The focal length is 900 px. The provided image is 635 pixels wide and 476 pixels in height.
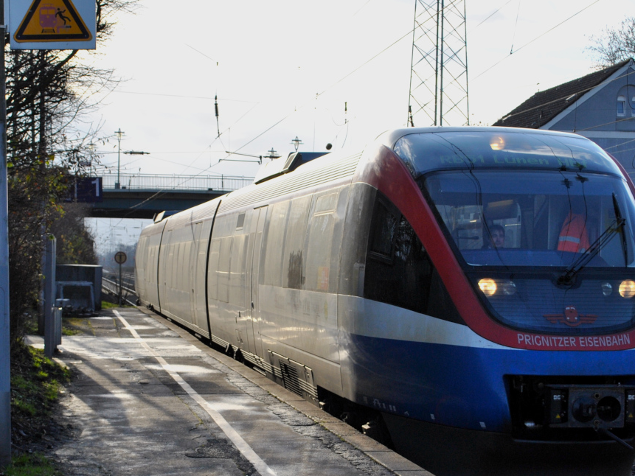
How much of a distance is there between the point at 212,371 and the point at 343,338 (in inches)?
222

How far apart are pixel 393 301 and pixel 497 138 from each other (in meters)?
1.92

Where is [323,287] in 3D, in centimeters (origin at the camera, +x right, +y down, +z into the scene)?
(6, 53, 952)

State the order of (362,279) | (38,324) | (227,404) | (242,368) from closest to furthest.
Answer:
(362,279)
(227,404)
(242,368)
(38,324)

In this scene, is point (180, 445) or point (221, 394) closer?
point (180, 445)

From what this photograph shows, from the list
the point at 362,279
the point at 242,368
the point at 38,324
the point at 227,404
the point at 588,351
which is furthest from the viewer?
the point at 38,324

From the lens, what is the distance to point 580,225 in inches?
304

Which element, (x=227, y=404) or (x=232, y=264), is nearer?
(x=227, y=404)

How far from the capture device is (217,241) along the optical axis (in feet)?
57.5

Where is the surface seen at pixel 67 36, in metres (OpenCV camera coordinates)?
(-1.94, -1.57, 7.01)

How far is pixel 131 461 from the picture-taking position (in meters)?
7.41

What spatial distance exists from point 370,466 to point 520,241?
2.22m

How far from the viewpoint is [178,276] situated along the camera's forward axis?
75.8ft

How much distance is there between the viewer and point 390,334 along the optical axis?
7.74 m

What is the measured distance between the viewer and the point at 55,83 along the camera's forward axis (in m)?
11.0

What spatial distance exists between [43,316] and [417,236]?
10.4 m

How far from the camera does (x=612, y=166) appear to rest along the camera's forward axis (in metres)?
8.35

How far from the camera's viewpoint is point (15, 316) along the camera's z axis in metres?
11.4

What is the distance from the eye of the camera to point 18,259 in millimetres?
11652

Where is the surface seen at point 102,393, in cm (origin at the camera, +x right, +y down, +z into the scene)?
(-276, 200, 1149)

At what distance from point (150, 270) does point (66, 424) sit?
896 inches

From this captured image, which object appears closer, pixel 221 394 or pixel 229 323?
pixel 221 394

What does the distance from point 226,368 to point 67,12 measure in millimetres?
8216
